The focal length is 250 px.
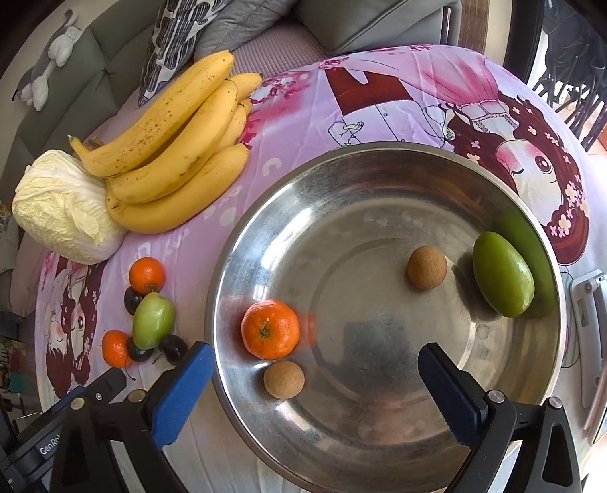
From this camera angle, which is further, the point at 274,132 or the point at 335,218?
the point at 274,132

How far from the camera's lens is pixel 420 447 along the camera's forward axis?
0.106 meters

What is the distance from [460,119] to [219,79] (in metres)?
0.229

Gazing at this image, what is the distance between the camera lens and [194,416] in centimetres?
15.3

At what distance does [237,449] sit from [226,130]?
10.94 inches

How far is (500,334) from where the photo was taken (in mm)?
118

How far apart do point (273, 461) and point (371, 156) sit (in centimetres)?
20.7

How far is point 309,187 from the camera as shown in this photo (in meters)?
0.170

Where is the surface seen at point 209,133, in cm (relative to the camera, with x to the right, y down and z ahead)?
(-8.3, -10.2, 19.2)

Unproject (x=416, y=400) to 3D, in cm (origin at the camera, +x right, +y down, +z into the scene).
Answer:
(7.1, 9.6, 12.2)

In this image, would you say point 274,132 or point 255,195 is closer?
point 255,195

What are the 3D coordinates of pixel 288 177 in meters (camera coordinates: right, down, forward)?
(-0.010, -0.048, 0.166)

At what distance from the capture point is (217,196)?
0.746 ft

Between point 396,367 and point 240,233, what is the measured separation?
0.134 metres

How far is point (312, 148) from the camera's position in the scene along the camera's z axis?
8.44 inches

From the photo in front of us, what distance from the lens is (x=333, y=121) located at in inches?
8.76

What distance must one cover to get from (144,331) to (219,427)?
0.100 m

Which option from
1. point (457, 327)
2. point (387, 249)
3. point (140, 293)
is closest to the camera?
point (457, 327)

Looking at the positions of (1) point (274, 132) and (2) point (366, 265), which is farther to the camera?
(1) point (274, 132)

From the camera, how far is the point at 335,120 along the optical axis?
0.222 m

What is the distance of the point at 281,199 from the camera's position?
167 millimetres

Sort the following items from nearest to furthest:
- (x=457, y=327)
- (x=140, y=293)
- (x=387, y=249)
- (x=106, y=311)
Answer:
1. (x=457, y=327)
2. (x=387, y=249)
3. (x=140, y=293)
4. (x=106, y=311)

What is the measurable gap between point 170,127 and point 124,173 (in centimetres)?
7.0
